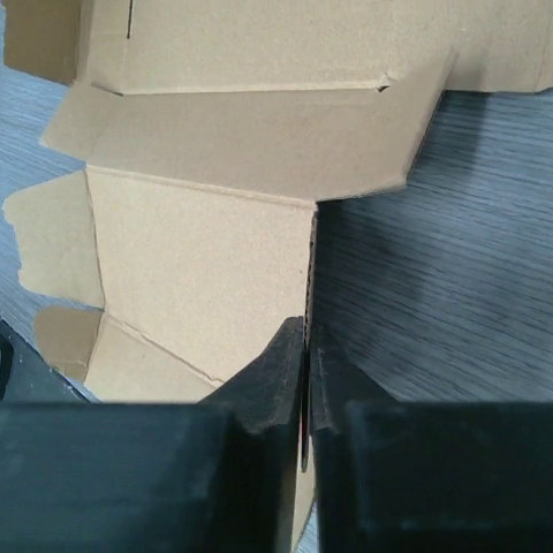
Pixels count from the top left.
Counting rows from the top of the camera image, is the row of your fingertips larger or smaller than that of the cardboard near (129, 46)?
larger

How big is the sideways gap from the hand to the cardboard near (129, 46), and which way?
left: 10 centimeters

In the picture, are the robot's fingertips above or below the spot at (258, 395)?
above

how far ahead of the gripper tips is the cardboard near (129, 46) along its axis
approximately 18 centimeters

